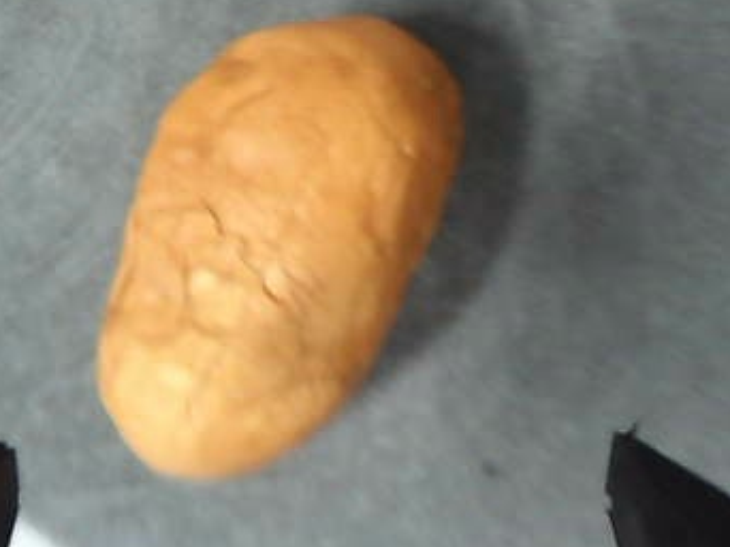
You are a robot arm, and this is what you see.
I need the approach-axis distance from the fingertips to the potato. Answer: 4.2 cm
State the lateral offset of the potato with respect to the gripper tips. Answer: 0.6 cm to the left
